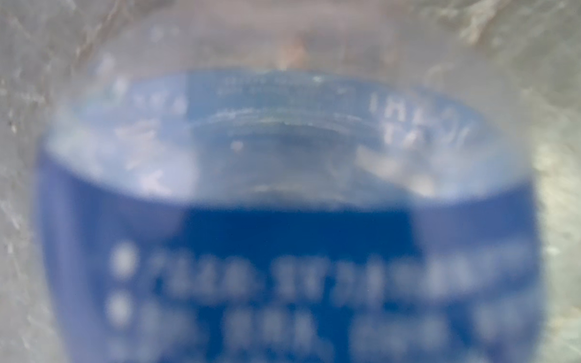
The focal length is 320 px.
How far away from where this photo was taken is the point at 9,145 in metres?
0.112

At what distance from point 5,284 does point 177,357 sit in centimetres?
8.5

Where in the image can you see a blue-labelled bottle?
(285, 234)

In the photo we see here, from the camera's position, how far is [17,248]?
132mm

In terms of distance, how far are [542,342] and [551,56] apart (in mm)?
74

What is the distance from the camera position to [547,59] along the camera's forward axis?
71mm

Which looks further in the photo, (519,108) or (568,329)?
(568,329)

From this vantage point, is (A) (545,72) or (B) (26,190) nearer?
(A) (545,72)

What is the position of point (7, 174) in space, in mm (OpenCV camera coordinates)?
(-107, -3, 118)

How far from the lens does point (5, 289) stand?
144 mm

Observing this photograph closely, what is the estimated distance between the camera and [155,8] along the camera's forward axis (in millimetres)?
83

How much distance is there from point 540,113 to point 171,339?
0.455ft

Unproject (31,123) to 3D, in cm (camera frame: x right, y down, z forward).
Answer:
(-9.0, -1.9, 10.6)

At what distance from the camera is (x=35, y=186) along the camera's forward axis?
117mm

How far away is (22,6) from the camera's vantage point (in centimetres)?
9.0

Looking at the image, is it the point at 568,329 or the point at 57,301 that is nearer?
the point at 568,329

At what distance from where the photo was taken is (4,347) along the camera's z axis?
0.162 meters
